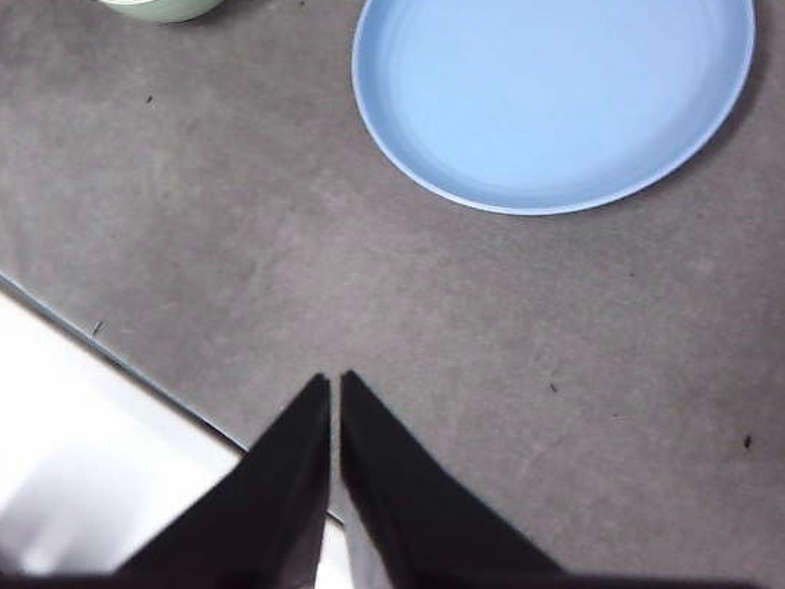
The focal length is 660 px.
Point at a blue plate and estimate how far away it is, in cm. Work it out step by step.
Position in the image: (551, 47)
Endpoints: (354, 51), (750, 51)
Size in pixels = 750 − 354 = 396 px
Actual size ≈ 19.8 cm
Depth = focal length × actual size ÷ size in pixels = 660 × 19.8 ÷ 396 = 33.0 cm
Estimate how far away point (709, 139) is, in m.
0.33
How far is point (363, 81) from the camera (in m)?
0.38
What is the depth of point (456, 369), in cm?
33.3
